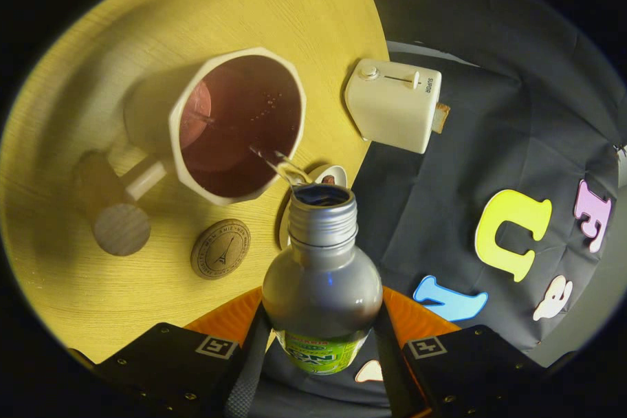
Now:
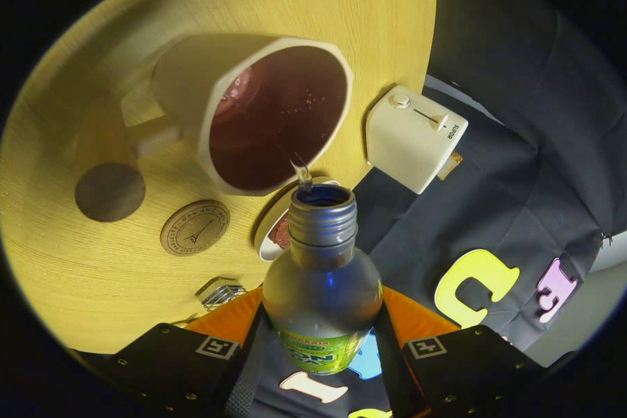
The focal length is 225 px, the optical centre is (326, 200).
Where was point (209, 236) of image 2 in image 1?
[236, 253]
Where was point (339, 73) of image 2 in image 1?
[282, 71]
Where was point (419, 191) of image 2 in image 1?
[421, 151]
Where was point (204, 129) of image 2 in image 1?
[177, 158]
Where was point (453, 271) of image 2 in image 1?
[485, 219]
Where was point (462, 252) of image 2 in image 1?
[487, 198]
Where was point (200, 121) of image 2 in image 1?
[171, 152]
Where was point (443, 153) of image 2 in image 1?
[428, 108]
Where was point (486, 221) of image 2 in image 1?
[499, 160]
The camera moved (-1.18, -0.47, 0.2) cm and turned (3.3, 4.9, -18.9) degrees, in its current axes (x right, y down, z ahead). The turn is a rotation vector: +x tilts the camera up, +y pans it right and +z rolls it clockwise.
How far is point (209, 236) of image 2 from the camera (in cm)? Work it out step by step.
Same point in image 1: (236, 253)
Lens distortion: too large to triangulate
Estimated depth ≈ 25.5 cm
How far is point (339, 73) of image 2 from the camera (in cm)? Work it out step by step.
Same point in image 1: (282, 71)
Lens distortion: too large to triangulate
Estimated depth ≈ 9.3 cm
